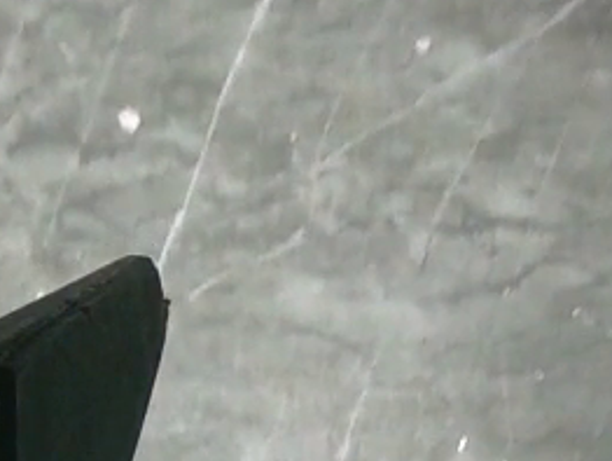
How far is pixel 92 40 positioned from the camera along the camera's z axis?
0.297 metres

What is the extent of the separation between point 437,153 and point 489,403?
0.241ft

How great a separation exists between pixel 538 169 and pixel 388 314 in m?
0.062

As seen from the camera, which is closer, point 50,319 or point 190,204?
point 50,319

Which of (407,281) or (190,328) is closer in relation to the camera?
(407,281)

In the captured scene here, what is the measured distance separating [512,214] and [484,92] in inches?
1.37

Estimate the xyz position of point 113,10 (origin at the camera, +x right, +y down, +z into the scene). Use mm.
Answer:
(-58, -68, 293)

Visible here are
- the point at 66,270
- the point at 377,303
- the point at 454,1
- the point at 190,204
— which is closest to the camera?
the point at 454,1

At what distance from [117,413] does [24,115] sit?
19.5 centimetres

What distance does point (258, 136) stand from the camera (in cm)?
27.9

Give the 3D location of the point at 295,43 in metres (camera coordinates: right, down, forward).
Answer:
(-0.003, -0.055, 0.269)

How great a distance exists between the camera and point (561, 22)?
23.7 cm

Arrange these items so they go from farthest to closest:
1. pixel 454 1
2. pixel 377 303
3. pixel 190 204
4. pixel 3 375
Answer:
pixel 190 204
pixel 377 303
pixel 454 1
pixel 3 375

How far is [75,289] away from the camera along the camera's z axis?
133 millimetres

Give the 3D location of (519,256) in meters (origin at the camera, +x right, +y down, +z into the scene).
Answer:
(0.060, 0.007, 0.252)

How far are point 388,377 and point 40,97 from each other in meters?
0.142

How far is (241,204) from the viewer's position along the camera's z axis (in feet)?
0.937

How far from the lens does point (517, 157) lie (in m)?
0.248

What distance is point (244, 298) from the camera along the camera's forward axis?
0.290 m

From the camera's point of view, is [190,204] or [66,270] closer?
[190,204]

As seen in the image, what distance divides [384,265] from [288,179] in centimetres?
3.9

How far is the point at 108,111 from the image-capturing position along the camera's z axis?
29.9 centimetres

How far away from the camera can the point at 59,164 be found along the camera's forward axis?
0.310 m
